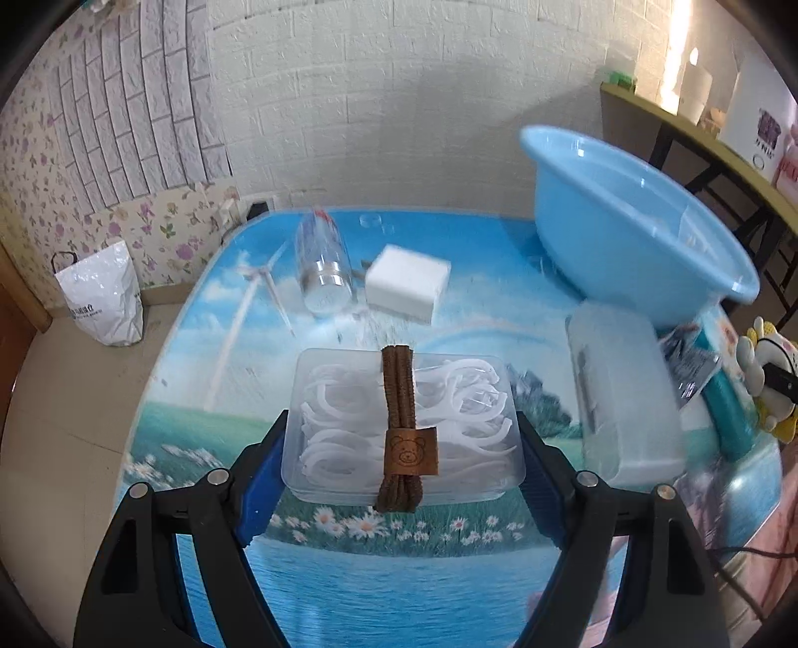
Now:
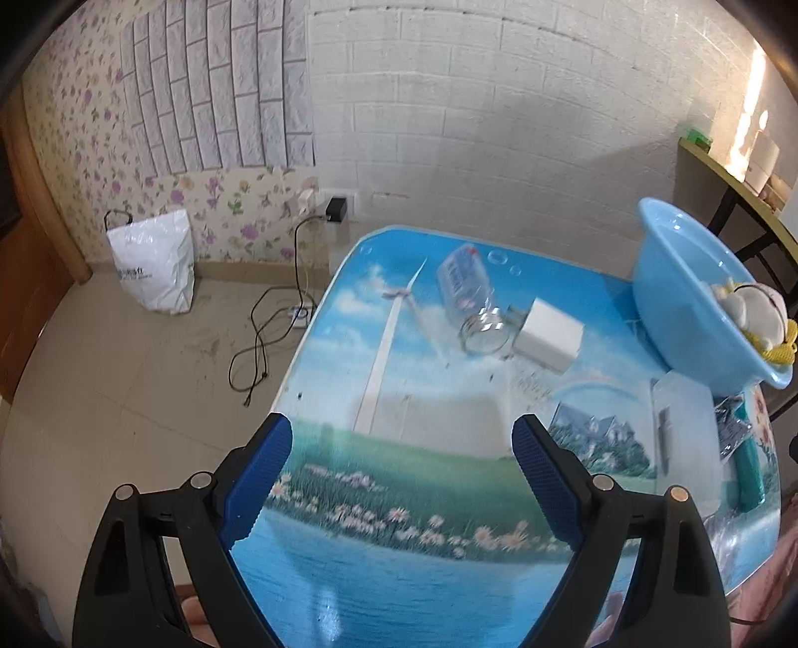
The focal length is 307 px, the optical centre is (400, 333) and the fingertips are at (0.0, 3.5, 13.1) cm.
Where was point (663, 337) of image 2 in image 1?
[573, 267]
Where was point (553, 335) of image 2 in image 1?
[406, 280]
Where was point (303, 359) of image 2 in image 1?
[171, 350]
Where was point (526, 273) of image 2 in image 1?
[402, 229]
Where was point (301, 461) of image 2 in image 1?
[160, 443]
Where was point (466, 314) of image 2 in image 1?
[303, 275]
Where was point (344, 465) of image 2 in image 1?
[191, 443]
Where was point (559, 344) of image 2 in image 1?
[413, 287]
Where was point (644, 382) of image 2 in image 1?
[556, 322]
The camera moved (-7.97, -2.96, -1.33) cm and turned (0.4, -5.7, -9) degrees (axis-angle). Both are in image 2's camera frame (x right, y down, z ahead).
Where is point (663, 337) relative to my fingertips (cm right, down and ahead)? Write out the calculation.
Same point in image 1: (573, 267)
Lens distortion: too large to triangulate
Estimated depth: about 19.8 cm
Right of the camera: about 23.4 cm
Down from the camera: about 0.4 cm
From the fingertips = (right, down, depth) - fingertips = (23.4, 0.4, 19.8) - (0.0, 3.5, 13.1) = (23.4, -3.1, 6.7) cm
Between the fingers? no
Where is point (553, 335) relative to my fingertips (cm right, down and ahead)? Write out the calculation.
Same point in image 1: (406, 280)
Lens distortion: too large to triangulate
Estimated depth: about 19.2 cm
Right of the camera: about 10.5 cm
Down from the camera: about 0.2 cm
From the fingertips = (right, down, depth) - fingertips = (10.5, 0.2, 19.2) - (0.0, 3.5, 13.1) = (10.5, -3.3, 6.1) cm
Between the fingers? no
